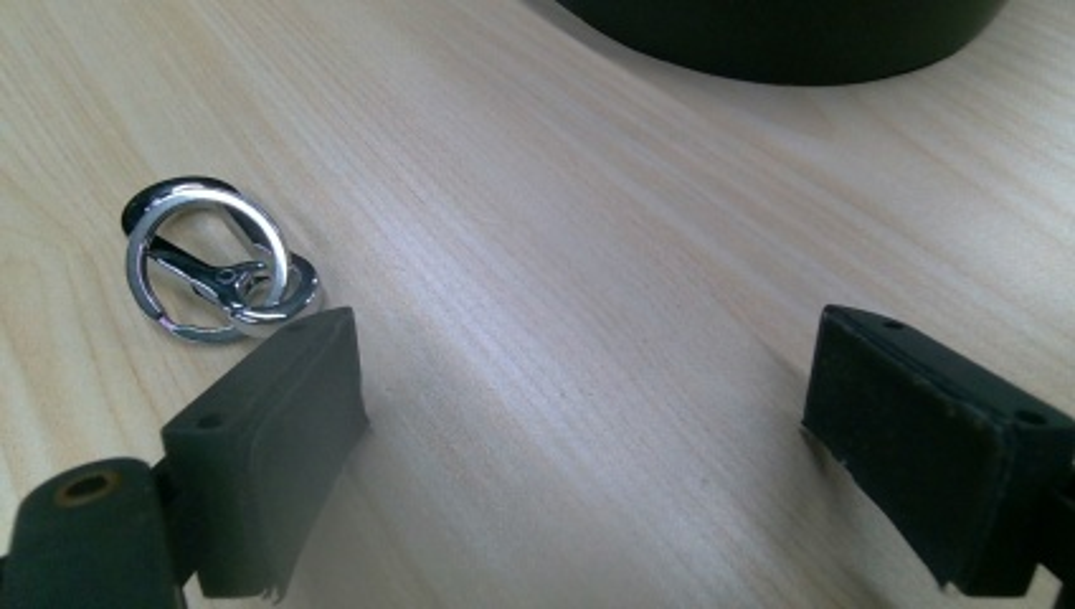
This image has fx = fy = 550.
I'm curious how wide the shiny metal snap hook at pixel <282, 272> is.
3.0 centimetres
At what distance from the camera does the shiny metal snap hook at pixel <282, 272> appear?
11.0 centimetres
